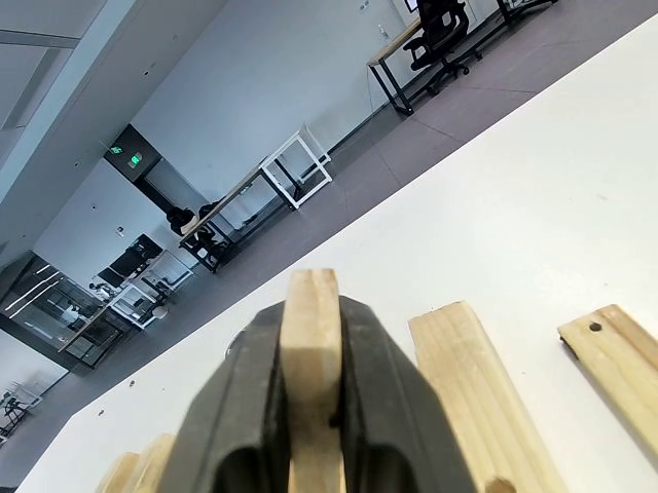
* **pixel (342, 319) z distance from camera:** 7.1 cm
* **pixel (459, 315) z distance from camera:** 20.0 cm
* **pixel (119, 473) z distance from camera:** 31.4 cm
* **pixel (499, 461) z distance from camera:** 12.9 cm
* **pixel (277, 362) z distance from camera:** 6.4 cm
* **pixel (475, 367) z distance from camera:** 16.6 cm
